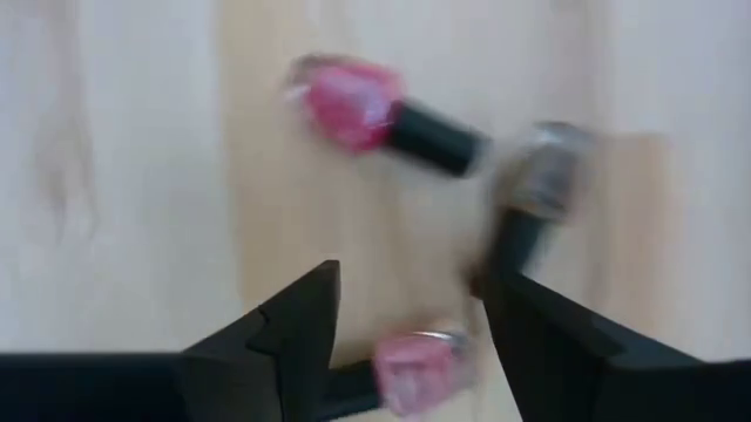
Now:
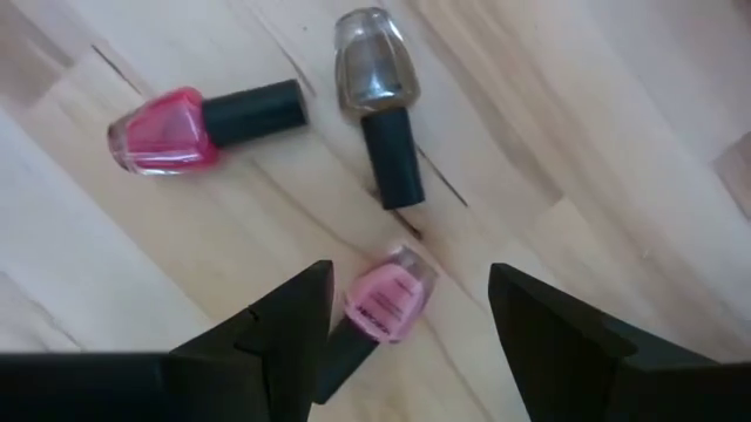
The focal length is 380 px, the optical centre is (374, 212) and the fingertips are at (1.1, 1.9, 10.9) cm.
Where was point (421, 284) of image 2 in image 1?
[459, 371]
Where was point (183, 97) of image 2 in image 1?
[386, 83]
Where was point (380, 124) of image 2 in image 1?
[519, 224]
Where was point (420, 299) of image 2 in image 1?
[453, 386]
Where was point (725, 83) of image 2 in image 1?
out of view
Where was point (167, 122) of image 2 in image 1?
[356, 92]
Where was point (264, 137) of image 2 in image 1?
[415, 158]
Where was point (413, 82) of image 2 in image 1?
[568, 211]
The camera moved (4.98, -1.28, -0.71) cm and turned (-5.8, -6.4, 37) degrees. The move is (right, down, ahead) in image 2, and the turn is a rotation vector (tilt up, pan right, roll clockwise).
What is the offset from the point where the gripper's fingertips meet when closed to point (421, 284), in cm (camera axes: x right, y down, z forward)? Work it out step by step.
Same point in image 1: (459, 371)
Lens distortion: small
Corrected for the turn = (459, 371) rotated by (5.8, 6.4, -37) degrees = (568, 239)
Disparity in x = 568 - 421 = 147 px
Pixels from centre = 568 - 374 = 194 px
Depth = (focal length * move right - pixels from centre * move ahead) / disparity = (380 * 4.98 - 194 * (-0.71)) / 147 = (1892.4 - (-137.74)) / 147 = 2030.14 / 147 = 13.8 cm
Right of the camera = (x - centre x) * depth / focal length = (421 - 374) * 13.8 / 380 = 1.7 cm
Down from the camera = (y - centre y) * depth / focal length = (284 - 212) * 13.8 / 380 = 2.6 cm
Offset = (right, down, depth) - fingertips = (1.7, 2.6, 13.8) - (1.1, 1.9, 10.9) = (0.6, 0.7, 2.9) cm
Would closing now pinch that exact spot? no
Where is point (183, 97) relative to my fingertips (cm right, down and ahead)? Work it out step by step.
Same point in image 1: (386, 83)
Lens distortion: small
Corrected for the turn = (386, 83) rotated by (5.8, 6.4, -37) degrees = (331, 48)
Disparity in x = 331 - 183 = 148 px
Pixels from centre = 331 - 374 = -43 px
Depth = (focal length * move right - pixels from centre * move ahead) / disparity = (380 * 4.98 - (-43) * (-0.71)) / 148 = (1892.4 - 30.53) / 148 = 1861.87 / 148 = 12.6 cm
Right of the camera = (x - centre x) * depth / focal length = (183 - 374) * 12.6 / 380 = -6.3 cm
Down from the camera = (y - centre y) * depth / focal length = (97 - 212) * 12.6 / 380 = -3.8 cm
Offset = (right, down, depth) - fingertips = (-6.3, -3.8, 12.6) - (1.1, 1.9, 10.9) = (-7.4, -5.7, 1.7) cm
Would closing now pinch that exact spot? no
